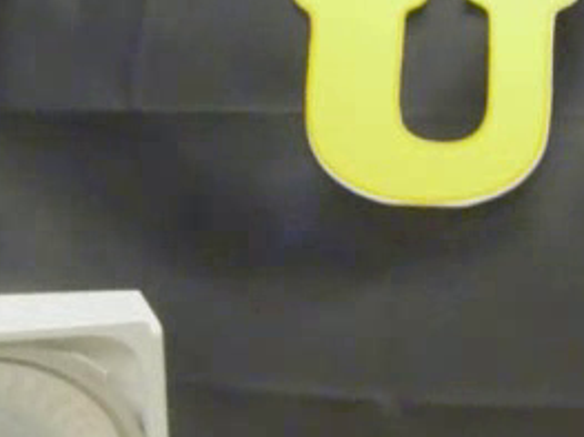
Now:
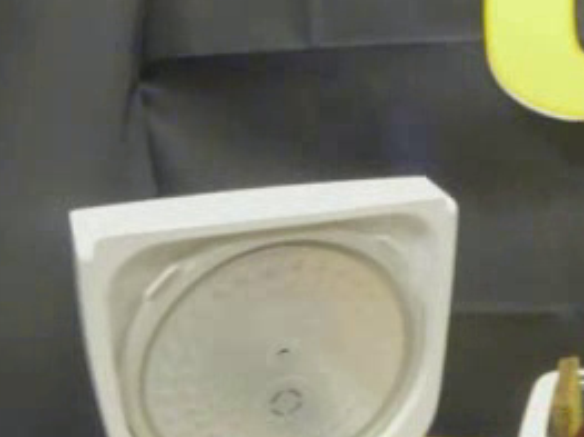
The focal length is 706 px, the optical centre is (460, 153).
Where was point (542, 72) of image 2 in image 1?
[363, 150]
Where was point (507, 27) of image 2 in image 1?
[329, 101]
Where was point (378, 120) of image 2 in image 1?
[201, 192]
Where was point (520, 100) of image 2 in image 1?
[340, 180]
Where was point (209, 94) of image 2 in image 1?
[43, 150]
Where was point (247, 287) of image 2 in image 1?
out of view
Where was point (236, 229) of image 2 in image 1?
out of view
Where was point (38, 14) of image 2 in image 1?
out of view
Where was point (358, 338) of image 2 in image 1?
out of view
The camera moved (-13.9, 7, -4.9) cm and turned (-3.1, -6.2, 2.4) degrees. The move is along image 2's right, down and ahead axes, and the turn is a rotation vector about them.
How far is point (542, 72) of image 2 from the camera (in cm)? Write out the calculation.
Match in image 1: (363, 150)
Lens distortion: too large to triangulate
Depth by eye ≈ 92.8 cm
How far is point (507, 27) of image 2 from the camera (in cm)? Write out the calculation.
Match in image 1: (329, 101)
Lens distortion: too large to triangulate
Depth by eye ≈ 93.7 cm
